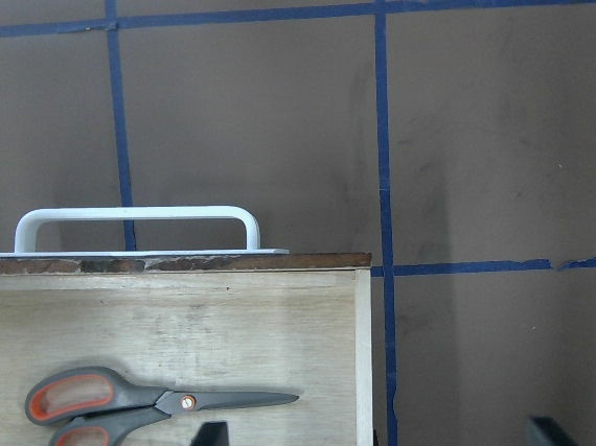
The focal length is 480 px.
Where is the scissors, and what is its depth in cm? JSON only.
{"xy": [106, 406], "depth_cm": 35.5}
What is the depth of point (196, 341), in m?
0.364
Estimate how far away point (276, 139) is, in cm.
45.0
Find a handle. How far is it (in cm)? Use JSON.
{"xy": [82, 391], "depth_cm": 35.8}
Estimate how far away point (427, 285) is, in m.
0.466
